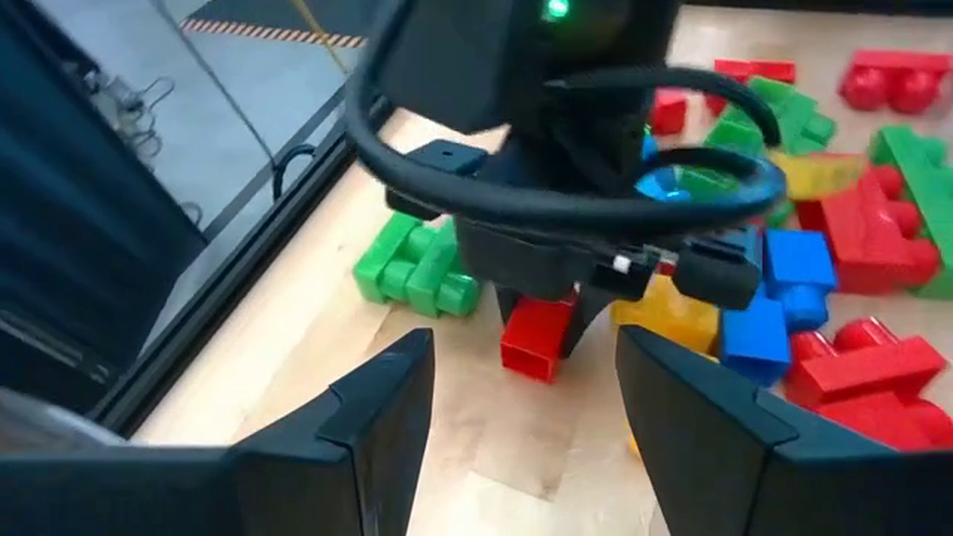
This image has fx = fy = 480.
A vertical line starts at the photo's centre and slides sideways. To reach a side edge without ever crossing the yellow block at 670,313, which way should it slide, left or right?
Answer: Left
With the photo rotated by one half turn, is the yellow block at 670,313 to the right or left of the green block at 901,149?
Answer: Right
